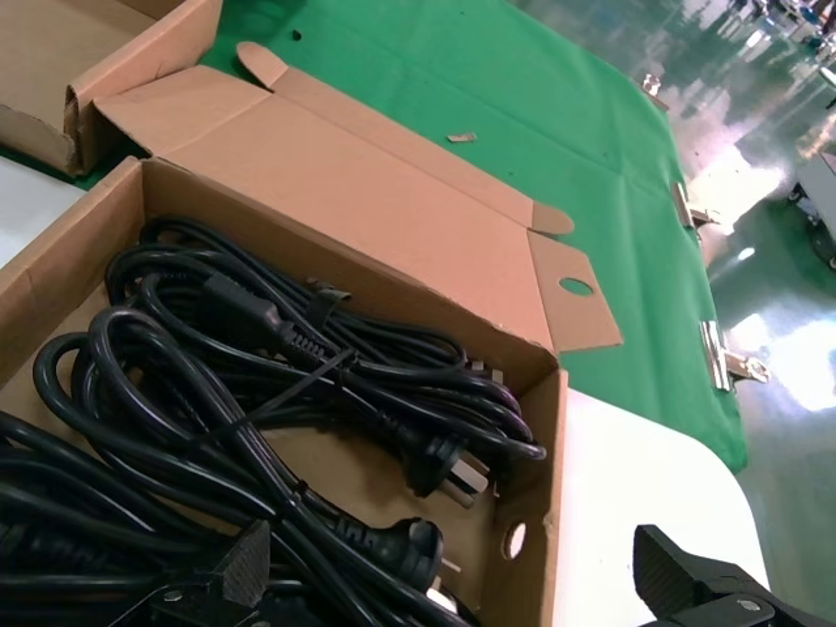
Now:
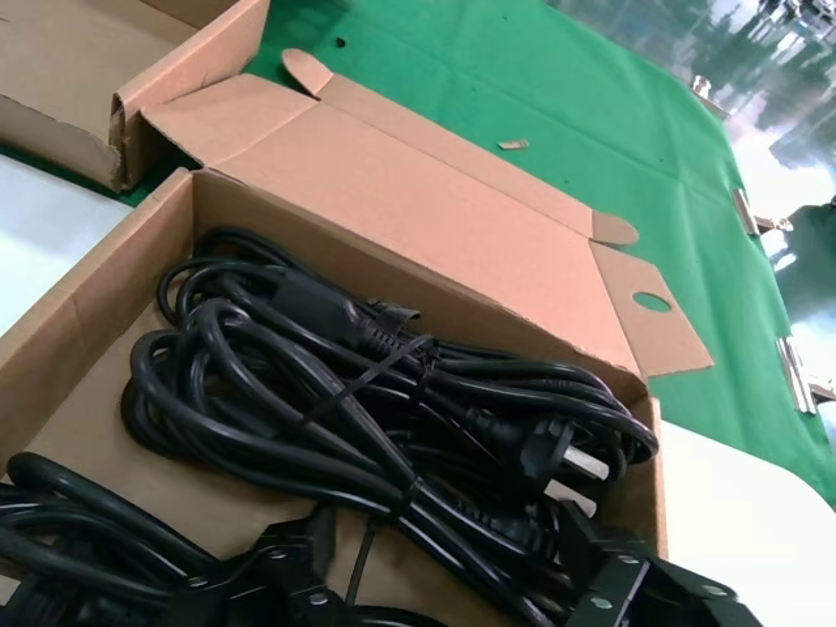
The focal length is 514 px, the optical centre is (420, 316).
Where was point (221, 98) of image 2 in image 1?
[174, 90]
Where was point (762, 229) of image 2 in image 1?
[697, 221]
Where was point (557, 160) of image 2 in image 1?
[503, 152]
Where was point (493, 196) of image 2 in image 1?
[436, 186]
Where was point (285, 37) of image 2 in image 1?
[241, 29]
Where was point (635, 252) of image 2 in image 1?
[569, 241]
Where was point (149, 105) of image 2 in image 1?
[102, 96]
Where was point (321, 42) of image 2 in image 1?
[278, 35]
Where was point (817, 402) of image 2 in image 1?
[733, 380]
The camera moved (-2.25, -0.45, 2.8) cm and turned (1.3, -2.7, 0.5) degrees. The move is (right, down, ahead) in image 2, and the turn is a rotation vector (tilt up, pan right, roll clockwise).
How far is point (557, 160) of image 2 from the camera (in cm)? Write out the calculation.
Match in image 1: (503, 152)
Lens distortion: small
Without the rotation = (503, 152) rotated by (-1.3, 2.7, -0.5) degrees = (526, 163)
Disparity in x = 526 − 557 = -31 px
Pixels from centre = 526 − 420 = 106 px
Depth = (focal length × move right − pixels from centre × move ahead) ÷ disparity = (514 × (-2.25) − 106 × 2.8) ÷ (-31) = (-1156.5 − 296.8) ÷ (-31) = -1453.3 ÷ (-31) = 46.9 cm
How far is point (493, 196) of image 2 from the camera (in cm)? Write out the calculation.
Match in image 1: (436, 186)
Lens distortion: small
Without the rotation = (436, 186) rotated by (-1.3, 2.7, -0.5) degrees = (459, 198)
Disparity in x = 459 − 493 = -34 px
Pixels from centre = 459 − 420 = 39 px
Depth = (focal length × move right − pixels from centre × move ahead) ÷ disparity = (514 × (-2.25) − 39 × 2.8) ÷ (-34) = (-1156.5 − 109.2) ÷ (-34) = -1265.7 ÷ (-34) = 37.2 cm
